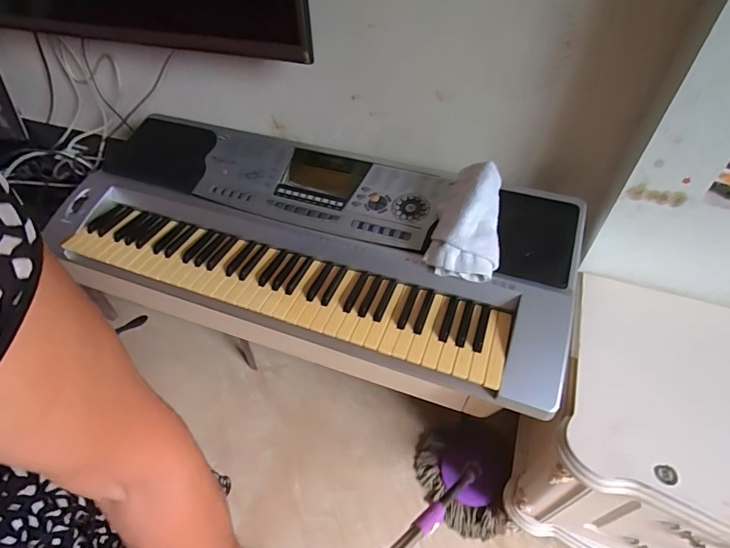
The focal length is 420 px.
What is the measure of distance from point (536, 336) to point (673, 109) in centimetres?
37.6

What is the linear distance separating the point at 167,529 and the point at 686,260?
2.852ft

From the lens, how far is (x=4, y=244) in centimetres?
16.3

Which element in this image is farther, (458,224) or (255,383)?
(255,383)

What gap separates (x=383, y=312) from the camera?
675mm

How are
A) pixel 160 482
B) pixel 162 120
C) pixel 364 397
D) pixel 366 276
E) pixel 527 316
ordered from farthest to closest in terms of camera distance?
pixel 364 397 > pixel 162 120 > pixel 366 276 > pixel 527 316 > pixel 160 482

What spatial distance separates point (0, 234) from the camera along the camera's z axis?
16.1 centimetres

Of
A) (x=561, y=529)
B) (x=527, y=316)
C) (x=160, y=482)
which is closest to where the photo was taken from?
(x=160, y=482)

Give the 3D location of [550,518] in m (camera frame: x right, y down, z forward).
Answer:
(0.383, 0.505, 0.857)

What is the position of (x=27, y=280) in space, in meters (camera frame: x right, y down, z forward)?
(-0.142, 0.003, 0.174)

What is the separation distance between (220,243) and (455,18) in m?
0.558

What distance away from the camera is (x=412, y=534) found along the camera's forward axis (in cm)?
72.8

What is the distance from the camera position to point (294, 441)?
1.168 meters

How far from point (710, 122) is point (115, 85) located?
118.7 centimetres

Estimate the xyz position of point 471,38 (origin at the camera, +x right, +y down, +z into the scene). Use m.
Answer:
(0.180, -0.401, 0.706)

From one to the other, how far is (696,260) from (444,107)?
1.823 feet

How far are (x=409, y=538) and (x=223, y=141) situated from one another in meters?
0.855

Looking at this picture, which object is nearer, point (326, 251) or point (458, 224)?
point (458, 224)

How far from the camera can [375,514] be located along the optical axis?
1033 mm

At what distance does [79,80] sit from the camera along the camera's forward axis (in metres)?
1.028

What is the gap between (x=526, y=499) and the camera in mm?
844

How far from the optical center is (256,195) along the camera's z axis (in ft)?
2.655

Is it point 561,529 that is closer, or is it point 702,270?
point 702,270
